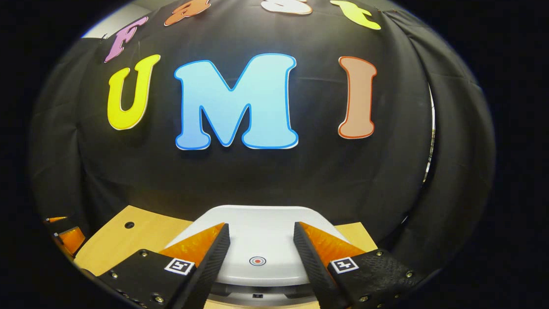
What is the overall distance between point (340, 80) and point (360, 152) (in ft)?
0.835

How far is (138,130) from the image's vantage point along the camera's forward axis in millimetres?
371

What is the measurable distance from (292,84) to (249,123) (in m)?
0.156

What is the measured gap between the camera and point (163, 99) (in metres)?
0.351

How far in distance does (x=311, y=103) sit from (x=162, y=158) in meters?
0.482

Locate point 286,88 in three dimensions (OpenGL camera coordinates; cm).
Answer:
(3.3, 18.5, -35.5)

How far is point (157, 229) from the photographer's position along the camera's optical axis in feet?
1.383

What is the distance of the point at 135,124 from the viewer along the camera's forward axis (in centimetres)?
34.4

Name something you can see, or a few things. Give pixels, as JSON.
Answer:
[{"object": "rounded lid", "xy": [259, 243]}]

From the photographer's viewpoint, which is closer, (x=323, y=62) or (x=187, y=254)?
(x=187, y=254)

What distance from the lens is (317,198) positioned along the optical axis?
0.490m

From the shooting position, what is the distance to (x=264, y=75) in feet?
1.124

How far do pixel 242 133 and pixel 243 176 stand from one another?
14.3 centimetres

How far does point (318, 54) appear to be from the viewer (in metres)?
0.342

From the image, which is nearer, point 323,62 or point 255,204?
point 323,62

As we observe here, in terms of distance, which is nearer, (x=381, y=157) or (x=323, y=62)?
(x=323, y=62)

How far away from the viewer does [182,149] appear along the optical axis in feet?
1.322

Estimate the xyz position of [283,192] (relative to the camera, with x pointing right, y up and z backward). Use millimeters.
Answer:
(28, -131, -467)
